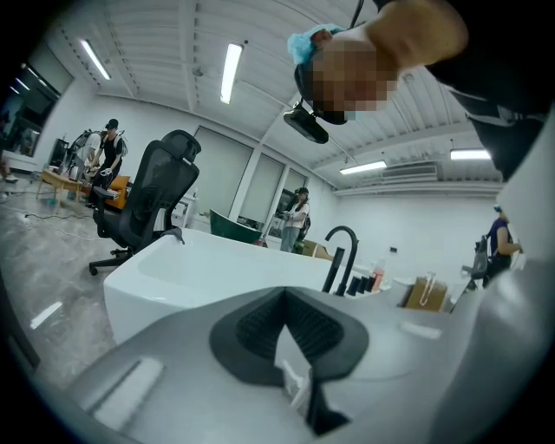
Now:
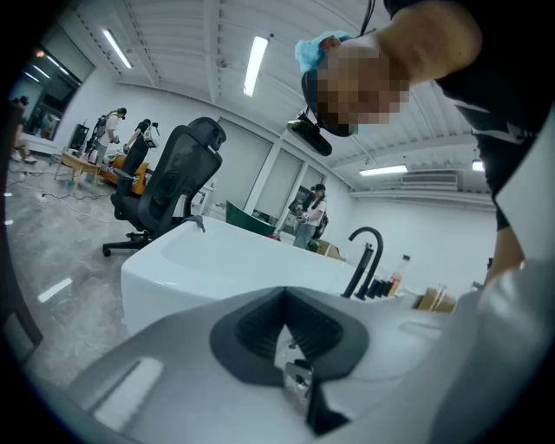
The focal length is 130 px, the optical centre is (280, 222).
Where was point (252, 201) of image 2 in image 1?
[236, 208]
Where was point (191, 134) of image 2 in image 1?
[164, 149]
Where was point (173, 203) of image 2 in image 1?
[153, 217]
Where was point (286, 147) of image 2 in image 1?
[267, 152]
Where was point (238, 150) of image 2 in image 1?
[219, 157]
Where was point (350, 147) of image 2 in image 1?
[329, 148]
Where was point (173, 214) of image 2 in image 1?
[154, 228]
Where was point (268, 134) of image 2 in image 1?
[248, 140]
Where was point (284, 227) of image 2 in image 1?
[272, 231]
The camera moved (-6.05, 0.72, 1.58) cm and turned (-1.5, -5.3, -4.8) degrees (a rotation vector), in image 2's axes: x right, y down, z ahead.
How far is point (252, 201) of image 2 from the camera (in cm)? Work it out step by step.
Match in image 1: (236, 208)
Lens distortion: small
With the camera's turn undone = (236, 208) rotated by (1.5, 5.3, 4.8) degrees = (250, 202)
Disparity in x = 250 - 252 = -2 px, too small to triangulate
Depth: about 318.9 cm
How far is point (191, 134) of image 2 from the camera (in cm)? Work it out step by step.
Match in image 1: (164, 149)
Lens distortion: too large to triangulate
Depth: about 55.0 cm
